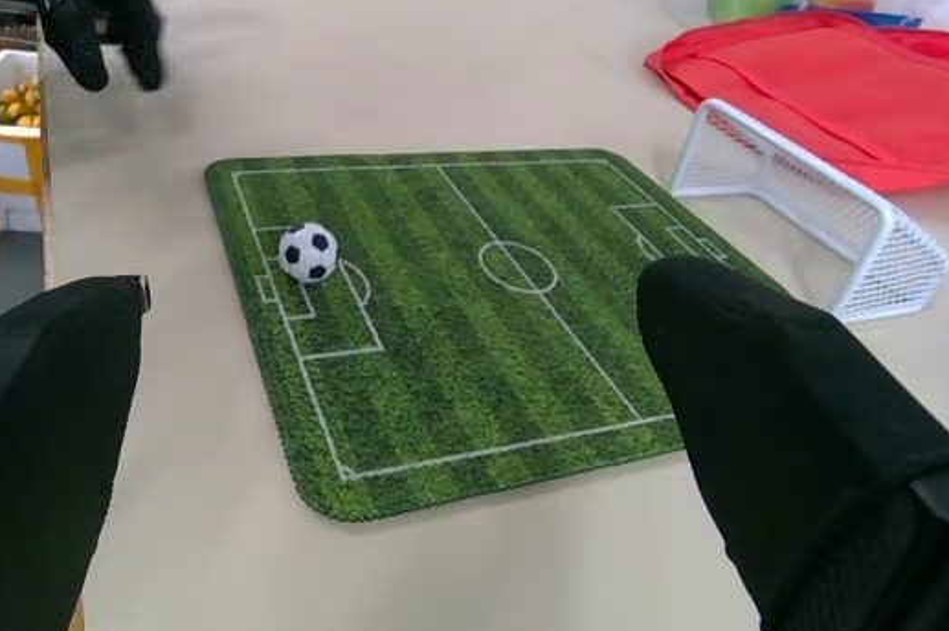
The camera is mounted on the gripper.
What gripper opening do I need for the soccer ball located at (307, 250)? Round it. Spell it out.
two centimetres
